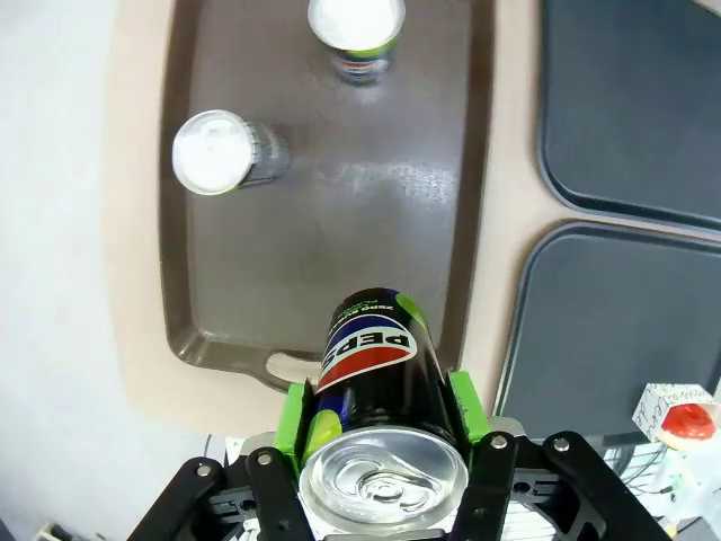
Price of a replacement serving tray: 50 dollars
### Tell me how far it is between the can @ (375, 365) and the spot at pixel (344, 238). Tell me briefly.
About 24.3 cm apart.

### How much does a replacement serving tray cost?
A replacement serving tray costs 50 dollars.

### Measure how much further back the spot at pixel (42, 109) is relative to the can @ (375, 365). Tell me briefly.
Looks like 19.0 cm.

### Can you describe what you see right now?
My gripper is holding a dark Pepsi can above a brown tray with two more cans on it, and there are dark trays off to the right.

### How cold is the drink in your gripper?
I can't tell from the image.

### Determine whether the spot at pixel (344, 238) or the spot at pixel (336, 462) is closer to the camera. Answer in a sentence.
That's the spot at pixel (336, 462).

